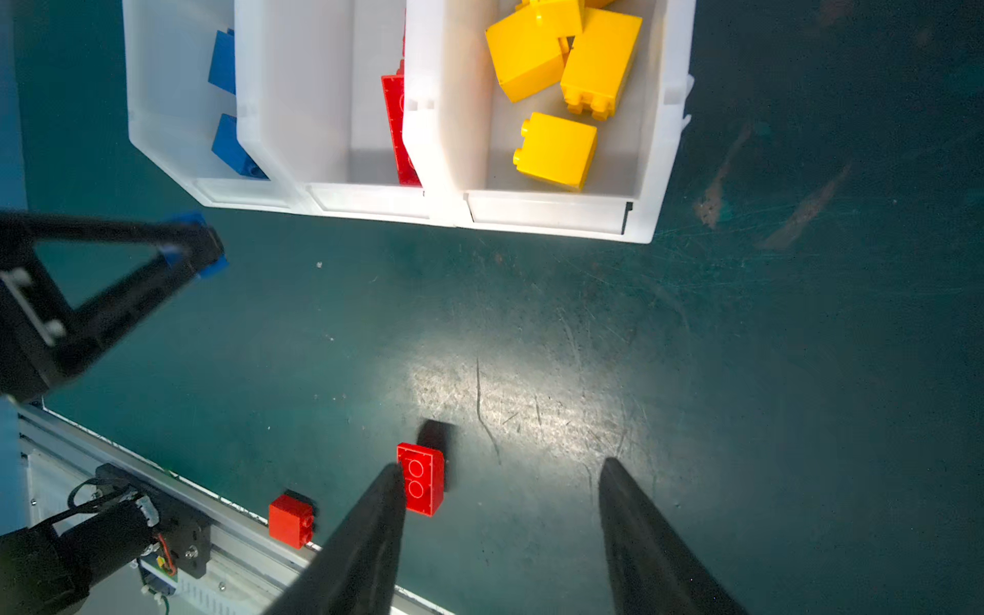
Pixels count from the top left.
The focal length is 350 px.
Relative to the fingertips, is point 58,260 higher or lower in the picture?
Higher.
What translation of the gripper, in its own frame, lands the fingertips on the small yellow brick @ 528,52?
0.023 m right; 0.111 m up; 0.171 m forward.
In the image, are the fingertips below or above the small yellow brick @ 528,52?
Below.
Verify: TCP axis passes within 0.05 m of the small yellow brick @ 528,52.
No.
